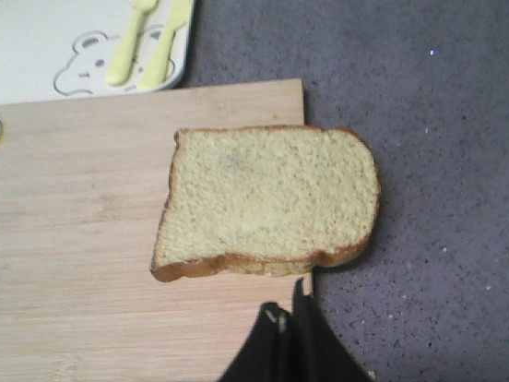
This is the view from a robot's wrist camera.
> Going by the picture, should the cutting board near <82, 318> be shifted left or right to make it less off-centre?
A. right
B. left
A
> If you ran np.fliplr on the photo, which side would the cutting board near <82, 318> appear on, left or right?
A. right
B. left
A
